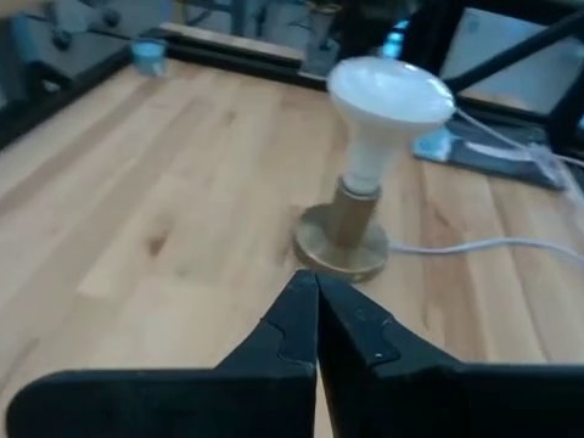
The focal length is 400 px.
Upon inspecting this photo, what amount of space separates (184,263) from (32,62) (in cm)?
40.6

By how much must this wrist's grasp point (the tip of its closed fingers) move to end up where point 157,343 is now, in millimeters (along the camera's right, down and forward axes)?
(-104, 70, 172)

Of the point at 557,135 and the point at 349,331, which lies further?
the point at 557,135

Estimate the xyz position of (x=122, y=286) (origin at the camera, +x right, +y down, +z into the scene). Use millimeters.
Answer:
(-138, 55, 314)

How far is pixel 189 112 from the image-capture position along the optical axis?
56.1 centimetres

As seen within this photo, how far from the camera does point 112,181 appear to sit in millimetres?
418

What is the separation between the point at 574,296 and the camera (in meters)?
0.407

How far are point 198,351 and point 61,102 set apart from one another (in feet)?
1.369

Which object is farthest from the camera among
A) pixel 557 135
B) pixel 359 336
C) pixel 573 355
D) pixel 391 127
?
pixel 557 135

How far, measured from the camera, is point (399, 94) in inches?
11.09

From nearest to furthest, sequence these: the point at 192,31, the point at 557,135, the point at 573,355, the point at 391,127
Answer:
the point at 391,127, the point at 573,355, the point at 557,135, the point at 192,31

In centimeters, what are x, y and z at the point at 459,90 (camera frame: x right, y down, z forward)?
(28.0, -21.5, 67.0)

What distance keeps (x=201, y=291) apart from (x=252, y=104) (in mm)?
374

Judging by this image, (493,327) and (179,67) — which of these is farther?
(179,67)

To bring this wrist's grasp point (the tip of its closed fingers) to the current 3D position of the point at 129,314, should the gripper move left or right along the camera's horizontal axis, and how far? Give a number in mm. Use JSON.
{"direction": "left", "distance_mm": 131}

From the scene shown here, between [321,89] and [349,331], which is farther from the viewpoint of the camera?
[321,89]

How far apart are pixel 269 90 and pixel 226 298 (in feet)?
1.425

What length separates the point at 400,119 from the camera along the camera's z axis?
27.1 centimetres

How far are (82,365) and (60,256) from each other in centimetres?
11.2

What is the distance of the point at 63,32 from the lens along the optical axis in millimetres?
2456

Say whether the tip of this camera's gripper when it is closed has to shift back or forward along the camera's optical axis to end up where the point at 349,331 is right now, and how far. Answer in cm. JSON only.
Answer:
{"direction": "back", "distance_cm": 3.9}

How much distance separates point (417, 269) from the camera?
397mm

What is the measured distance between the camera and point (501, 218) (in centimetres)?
49.4

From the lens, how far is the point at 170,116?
0.544 m

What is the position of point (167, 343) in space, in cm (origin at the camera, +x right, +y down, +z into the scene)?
(-9.1, 9.1, 28.3)

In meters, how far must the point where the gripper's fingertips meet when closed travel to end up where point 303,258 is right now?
0.264

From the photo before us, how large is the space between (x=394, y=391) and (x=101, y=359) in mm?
267
